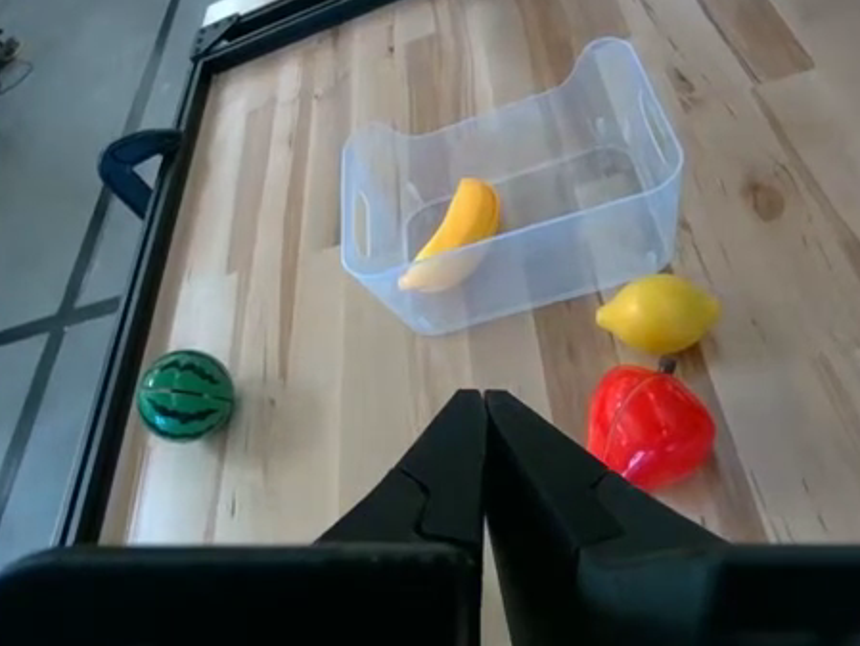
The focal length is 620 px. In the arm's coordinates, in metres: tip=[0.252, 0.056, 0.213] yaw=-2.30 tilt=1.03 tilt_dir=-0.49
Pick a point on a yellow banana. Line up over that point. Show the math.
Yellow banana: pixel (472, 219)
Going straight down, the gripper lands at: (645, 633)
Error right in the picture ≈ -0.060 m
Error up in the picture ≈ 0.243 m
Picture right, in the arm's axes = (cos(yaw), sin(yaw)) = (cos(-2.30), sin(-2.30)) = (-0.666, -0.746)
Picture up, in the arm's axes = (-sin(yaw), cos(yaw)) = (0.746, -0.666)
Move = error right × picture right + error up × picture up = -0.060 × (-0.666, -0.746) + 0.243 × (0.746, -0.666) = (0.221, -0.117) m
Goal = tip + move = (0.252, 0.056) + (0.221, -0.117) = (0.473, -0.061) m
Length of the move = √(0.221² + (-0.117)²) = 0.250 m
Lined up before the move (within 0.02 m)? 0.250 ≥ 0.02, so no
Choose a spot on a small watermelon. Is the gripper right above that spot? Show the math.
Small watermelon: pixel (186, 393)
Going straight down, the gripper lands at: (645, 633)
Error right in the picture ≈ -0.254 m
Error up in the picture ≈ 0.146 m
Picture right, in the arm's axes = (cos(yaw), sin(yaw)) = (cos(-2.30), sin(-2.30)) = (-0.666, -0.746)
Picture up, in the arm's axes = (-sin(yaw), cos(yaw)) = (0.746, -0.666)
Move = error right × picture right + error up × picture up = -0.254 × (-0.666, -0.746) + 0.146 × (0.746, -0.666) = (0.278, 0.092) m
Goal = tip + move = (0.252, 0.056) + (0.278, 0.092) = (0.530, 0.148) m
Length of the move = √(0.278² + 0.092²) = 0.293 m
Lined up (within 0.02 m)? 0.293 ≥ 0.02, so no
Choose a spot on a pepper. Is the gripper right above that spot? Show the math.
Pepper: pixel (650, 420)
Going straight down, the gripper lands at: (645, 633)
Error right in the picture ≈ 0.023 m
Error up in the picture ≈ 0.084 m
Picture right, in the arm's axes = (cos(yaw), sin(yaw)) = (cos(-2.30), sin(-2.30)) = (-0.666, -0.746)
Picture up, in the arm's axes = (-sin(yaw), cos(yaw)) = (0.746, -0.666)
Move = error right × picture right + error up × picture up = 0.023 × (-0.666, -0.746) + 0.084 × (0.746, -0.666) = (0.047, -0.073) m
Goal = tip + move = (0.252, 0.056) + (0.047, -0.073) = (0.299, -0.017) m
Length of the move = √(0.047² + (-0.073)²) = 0.087 m
Lined up (within 0.02 m)? 0.087 ≥ 0.02, so no
